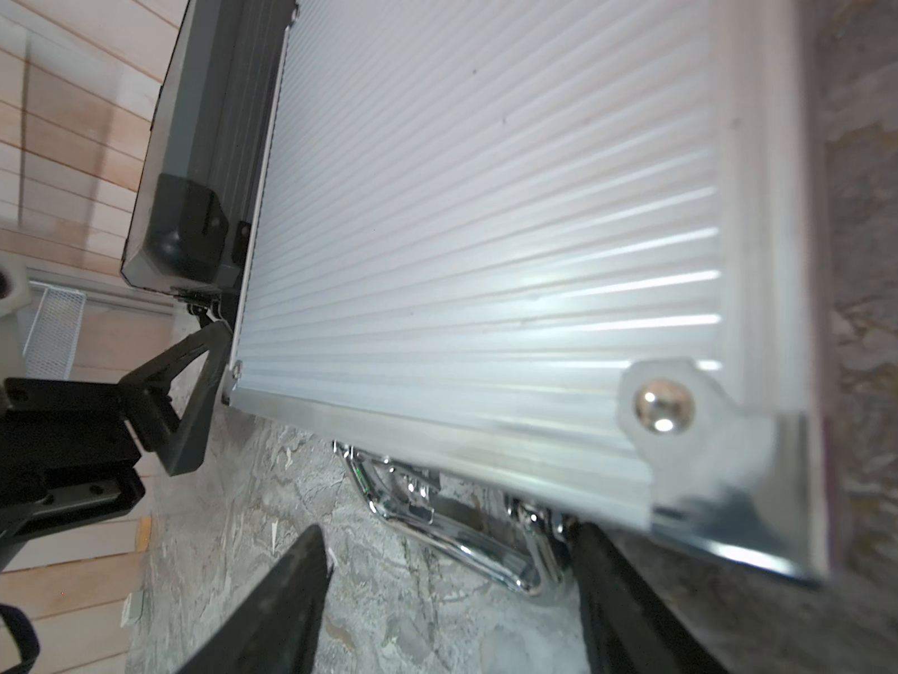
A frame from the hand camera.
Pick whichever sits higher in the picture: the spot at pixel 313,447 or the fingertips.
the spot at pixel 313,447
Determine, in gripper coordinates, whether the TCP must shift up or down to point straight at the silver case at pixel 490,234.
up
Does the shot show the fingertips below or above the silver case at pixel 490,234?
below
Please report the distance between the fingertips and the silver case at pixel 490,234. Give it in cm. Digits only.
7.2
